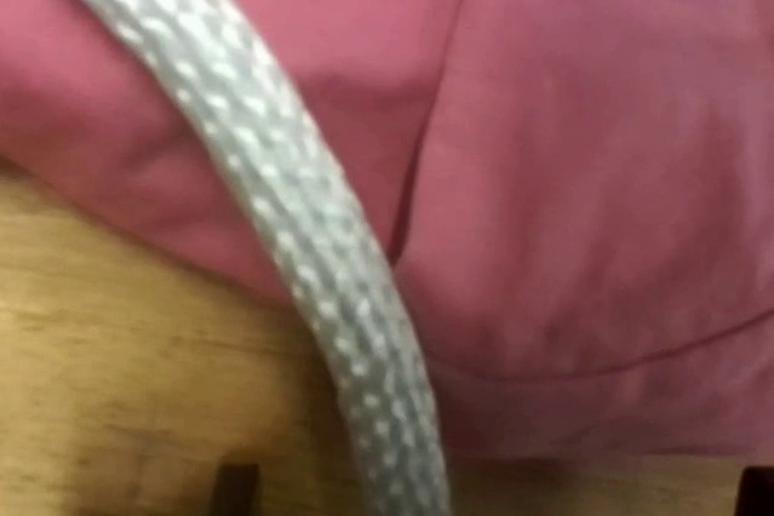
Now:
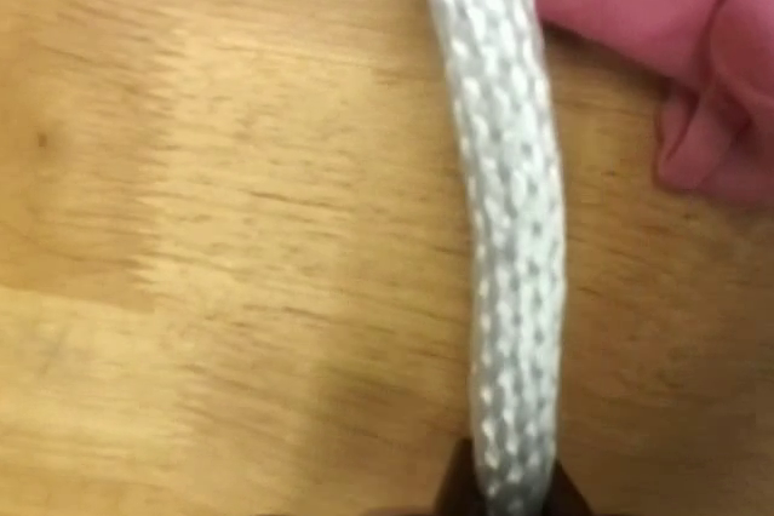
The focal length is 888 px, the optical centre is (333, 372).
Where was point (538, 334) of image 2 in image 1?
out of view
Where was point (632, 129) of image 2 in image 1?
[317, 375]
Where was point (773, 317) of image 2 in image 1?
out of view
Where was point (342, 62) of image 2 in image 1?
out of view
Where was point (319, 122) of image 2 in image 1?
out of view
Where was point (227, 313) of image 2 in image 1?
out of view
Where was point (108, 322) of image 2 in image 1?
out of view
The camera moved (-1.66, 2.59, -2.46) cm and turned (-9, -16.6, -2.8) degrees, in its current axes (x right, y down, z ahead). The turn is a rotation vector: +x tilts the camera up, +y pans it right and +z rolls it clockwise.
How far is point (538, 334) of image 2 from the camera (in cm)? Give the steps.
Same point in image 1: out of view, so can't triangulate
Depth by eye ≈ 14.5 cm
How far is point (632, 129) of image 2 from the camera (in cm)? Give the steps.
Same point in image 1: (317, 375)
Lens distortion: small
With the camera's turn undone = (317, 375) rotated by (9, 16.6, 2.8) degrees = (586, 237)
Parallax in y = 237 - 129 = 108 px
Pixels from centre = 237 - 372 = -135 px
Depth = (focal length × move down - pixels from centre × move ahead) / parallax = (888 × 2.59 - (-135) × (-2.46)) / 108 = (2299.92 - 332.1) / 108 = 1967.82 / 108 = 18.2 cm
